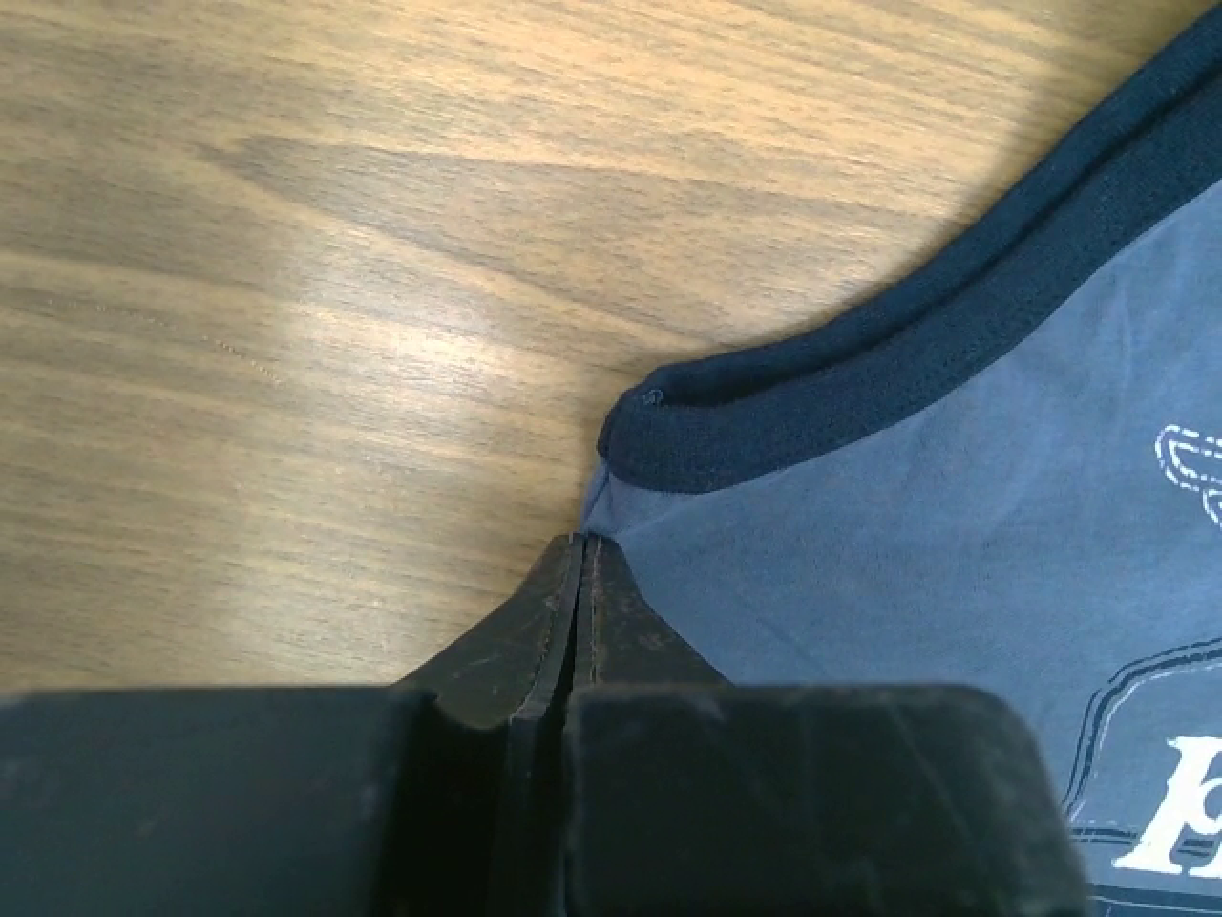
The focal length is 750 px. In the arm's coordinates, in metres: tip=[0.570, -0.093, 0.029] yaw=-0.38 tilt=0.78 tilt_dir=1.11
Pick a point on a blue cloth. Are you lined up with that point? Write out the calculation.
Blue cloth: pixel (917, 516)
Where the gripper would land if lowered straight down: (586, 546)
Offset right in the image ~ 0.069 m
Offset up in the image ~ 0.005 m
Image right, in the arm's axes = (cos(yaw), sin(yaw)) = (cos(-0.38), sin(-0.38)) = (0.929, -0.371)
Image up, in the arm's axes = (-sin(yaw), cos(yaw)) = (0.371, 0.929)
Move = offset right * image right + offset up * image up = 0.069 * (0.929, -0.371) + 0.005 * (0.371, 0.929) = (0.066, -0.021) m
Target = tip + move = (0.570, -0.093) + (0.066, -0.021) = (0.636, -0.114) m
Length of the move = sqrt(0.066**2 + (-0.021)**2) = 0.069 m
Lined up (within 0.02 m)? 0.069 >= 0.02, so no
